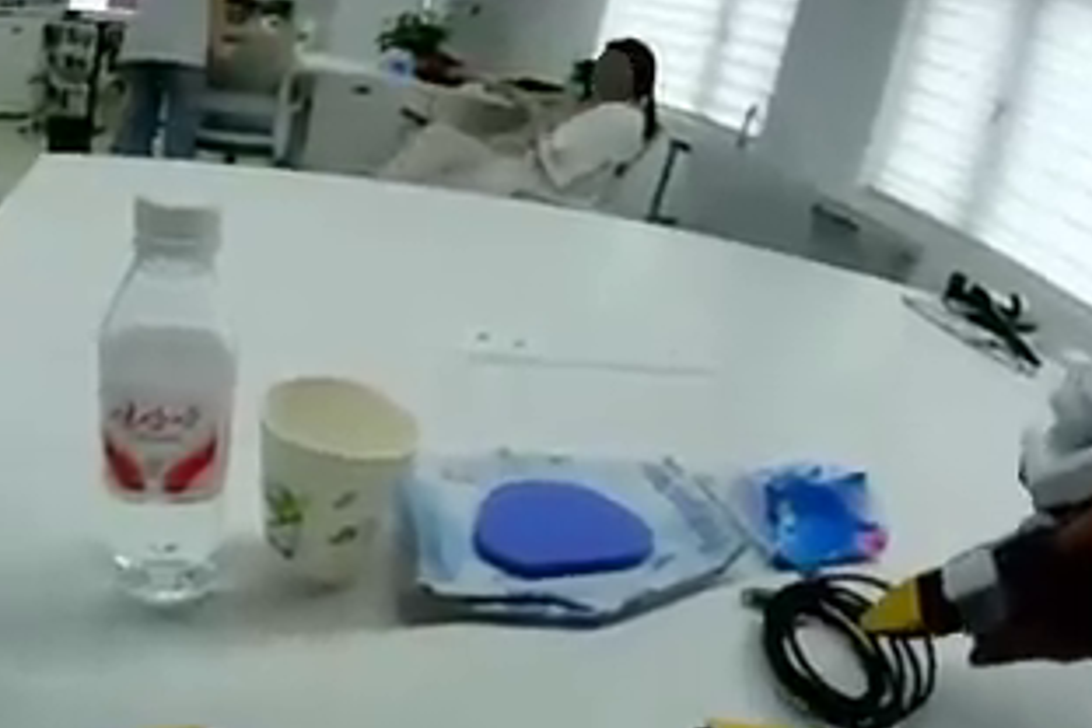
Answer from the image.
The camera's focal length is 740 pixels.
How long would a straight line from the blue tissue pack near (x=526, y=537) to the paper cup near (x=334, y=435) be, in cm? Answer in a sentence.
Answer: The straight-line distance between the blue tissue pack near (x=526, y=537) and the paper cup near (x=334, y=435) is 13.2 centimeters.
How long is the paper cup please, in cm? Answer in a sentence.
Answer: In real life, the paper cup is about 9.5 centimeters long.
Can you tell whether the paper cup is broader than 3 centimeters?
Answer: Yes
What's farther from the viewpoint: the blue tissue pack near (x=526, y=537) or the paper cup? Answer in a sentence.
Answer: Checking the blue tissue pack near (x=526, y=537) against the paper cup, the farther from the camera turns out to be the blue tissue pack.
